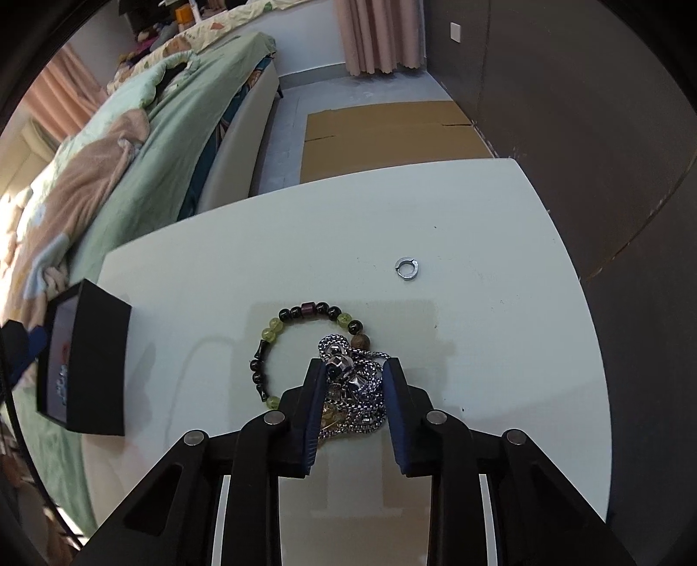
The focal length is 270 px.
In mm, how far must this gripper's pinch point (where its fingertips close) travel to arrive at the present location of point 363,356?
10

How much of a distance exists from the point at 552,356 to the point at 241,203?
24.3 cm

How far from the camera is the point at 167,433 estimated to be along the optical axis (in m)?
0.135

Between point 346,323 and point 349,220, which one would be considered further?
point 349,220

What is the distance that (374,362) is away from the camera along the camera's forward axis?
131 mm

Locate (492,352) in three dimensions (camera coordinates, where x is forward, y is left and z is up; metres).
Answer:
(0.126, -0.074, -0.028)

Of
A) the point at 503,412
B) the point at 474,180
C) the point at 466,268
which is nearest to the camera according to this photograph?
the point at 503,412

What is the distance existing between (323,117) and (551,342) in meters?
1.199

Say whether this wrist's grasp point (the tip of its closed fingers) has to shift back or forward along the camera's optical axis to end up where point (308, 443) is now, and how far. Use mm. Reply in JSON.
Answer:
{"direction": "back", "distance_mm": 57}

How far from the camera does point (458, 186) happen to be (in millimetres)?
167

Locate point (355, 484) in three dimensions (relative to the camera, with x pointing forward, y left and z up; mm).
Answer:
(113, -1, -94)

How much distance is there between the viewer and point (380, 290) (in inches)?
5.91

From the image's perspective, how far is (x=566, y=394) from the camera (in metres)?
0.107

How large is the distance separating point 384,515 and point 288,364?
0.324 feet

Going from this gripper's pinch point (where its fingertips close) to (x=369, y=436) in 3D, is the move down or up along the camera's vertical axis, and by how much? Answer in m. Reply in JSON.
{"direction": "down", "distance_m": 0.032}

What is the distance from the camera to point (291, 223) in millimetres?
178

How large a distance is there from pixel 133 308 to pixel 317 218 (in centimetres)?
18.1

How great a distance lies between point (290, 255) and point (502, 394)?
0.150 metres

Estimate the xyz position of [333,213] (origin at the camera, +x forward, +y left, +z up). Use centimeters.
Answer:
(17.6, 1.3, 5.9)

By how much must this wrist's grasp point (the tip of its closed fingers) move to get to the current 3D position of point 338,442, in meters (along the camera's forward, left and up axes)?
(-0.006, 0.008, -0.036)

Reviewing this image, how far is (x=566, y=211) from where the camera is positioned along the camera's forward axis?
45.8 centimetres

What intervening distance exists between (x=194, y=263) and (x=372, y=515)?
0.681ft

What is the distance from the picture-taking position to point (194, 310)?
0.166 meters

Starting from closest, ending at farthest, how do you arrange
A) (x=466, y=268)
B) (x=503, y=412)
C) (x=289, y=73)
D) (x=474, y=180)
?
(x=503, y=412)
(x=466, y=268)
(x=474, y=180)
(x=289, y=73)

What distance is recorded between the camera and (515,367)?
120mm

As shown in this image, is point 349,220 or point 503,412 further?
point 349,220

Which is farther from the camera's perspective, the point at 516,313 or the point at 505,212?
the point at 505,212
